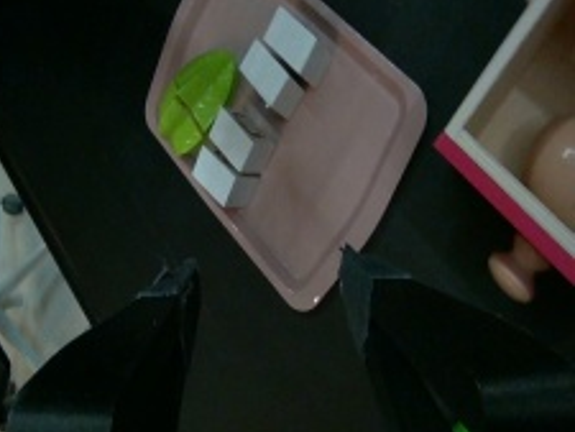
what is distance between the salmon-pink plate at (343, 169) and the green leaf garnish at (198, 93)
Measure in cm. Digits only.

13.9

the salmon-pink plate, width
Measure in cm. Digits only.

24.2

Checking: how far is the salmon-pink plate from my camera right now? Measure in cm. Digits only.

32.4

